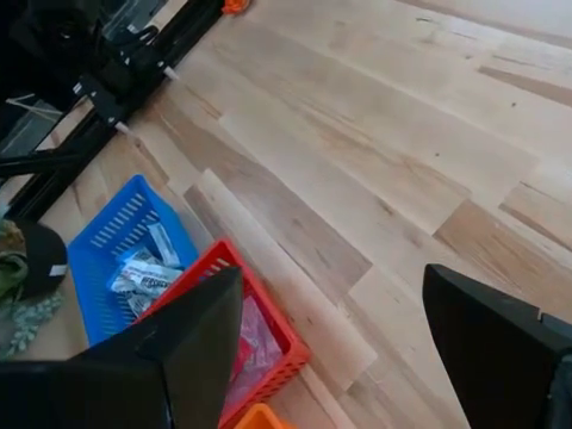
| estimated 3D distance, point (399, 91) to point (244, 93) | 19.7 centimeters |
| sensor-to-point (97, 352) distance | 6.1 centimeters |
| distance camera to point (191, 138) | 48.7 centimeters |
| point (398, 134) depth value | 33.3 centimeters |
